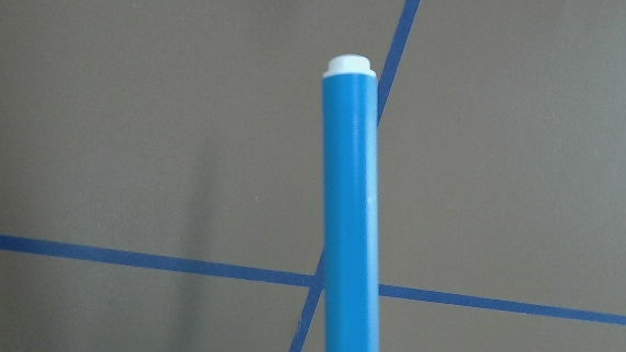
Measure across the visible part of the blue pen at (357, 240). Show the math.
Actual size ≈ 1.4 cm
Edges: (325, 240), (377, 240)
Size in pixels = 377 − 325 = 52 px
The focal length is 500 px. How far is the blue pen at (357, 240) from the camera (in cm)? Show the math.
Distance from the camera = focal length × actual size / size in pixels = 500 × 1.4 / 52 = 13.5 cm
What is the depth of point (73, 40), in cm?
28.0
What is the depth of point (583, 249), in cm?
44.3
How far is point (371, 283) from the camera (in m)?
0.130
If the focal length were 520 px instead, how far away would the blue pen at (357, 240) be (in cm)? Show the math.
Distance from the camera = focal length × actual size / size in pixels = 520 × 1.4 / 52 = 14.0 cm
